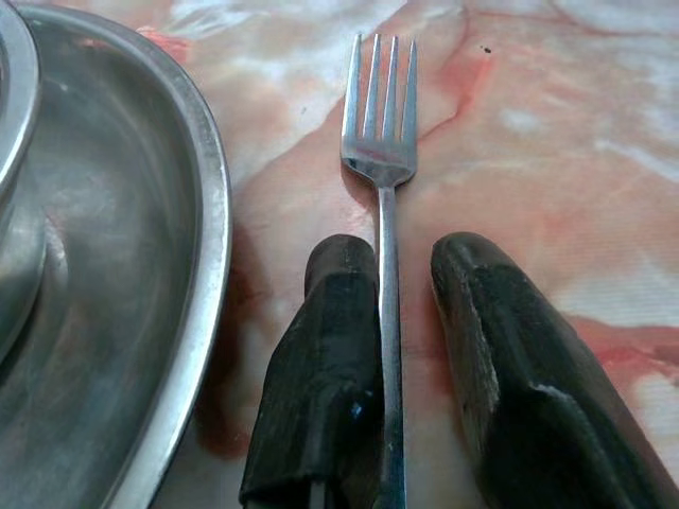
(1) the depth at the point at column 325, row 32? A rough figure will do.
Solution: ~16 cm
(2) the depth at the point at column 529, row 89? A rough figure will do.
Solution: ~15 cm
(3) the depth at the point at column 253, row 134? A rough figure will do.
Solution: ~14 cm
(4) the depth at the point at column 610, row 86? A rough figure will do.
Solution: ~14 cm
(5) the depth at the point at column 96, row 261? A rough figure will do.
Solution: ~11 cm
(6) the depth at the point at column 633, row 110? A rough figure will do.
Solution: ~14 cm
